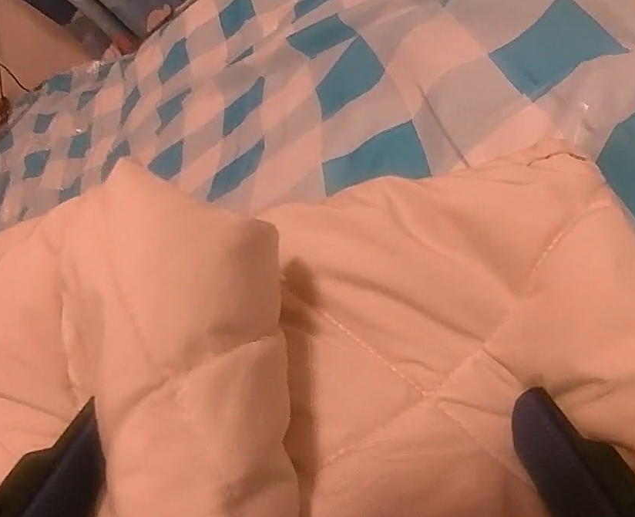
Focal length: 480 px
Of point (179, 76) and point (324, 324), the one with the larger depth is point (179, 76).
Ranking point (353, 70) and point (183, 349) by depth, the farther comes out as point (353, 70).
Looking through the camera, point (495, 405) is about 0.11 m away.
